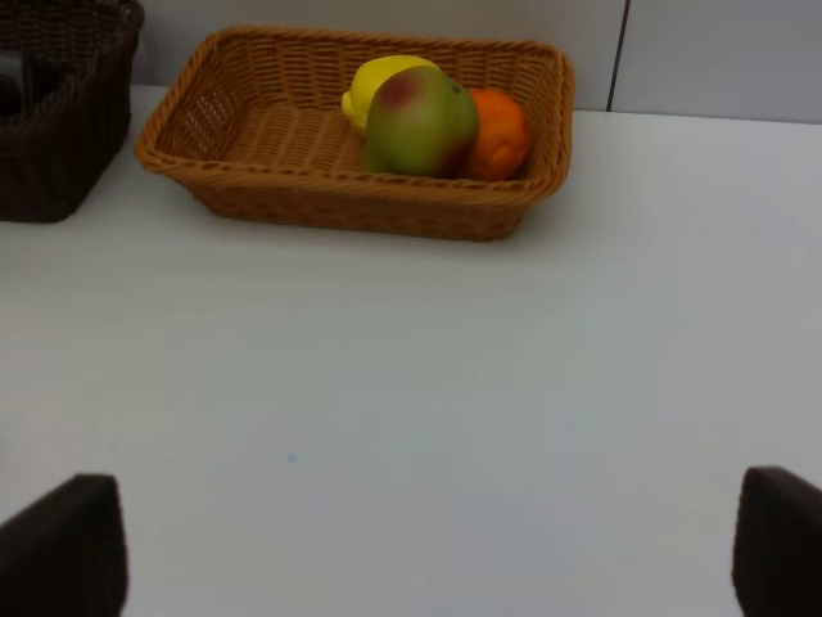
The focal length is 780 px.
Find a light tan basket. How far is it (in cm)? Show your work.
Pixel: (346, 212)
Opposite edges: (148, 120), (571, 145)
Size in pixels = √((571 - 148)² + (145 - 120)²) = 424 px
Real size ≈ 30.2 cm
Distance from the camera = focal length · real size / size in pixels = 780 · 30.2 / 424 = 55.6 cm
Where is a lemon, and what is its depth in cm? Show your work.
Pixel: (373, 79)
Opposite edges: (343, 112), (413, 56)
Size in pixels = √((413 - 343)² + (112 - 56)²) = 90 px
Real size ≈ 7.0 cm
Distance from the camera = focal length · real size / size in pixels = 780 · 7.0 / 90 = 60.7 cm
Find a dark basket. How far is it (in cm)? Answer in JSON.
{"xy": [57, 140], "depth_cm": 55.4}
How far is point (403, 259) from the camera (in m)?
0.562
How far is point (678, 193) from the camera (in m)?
0.609
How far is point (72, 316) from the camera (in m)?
0.529
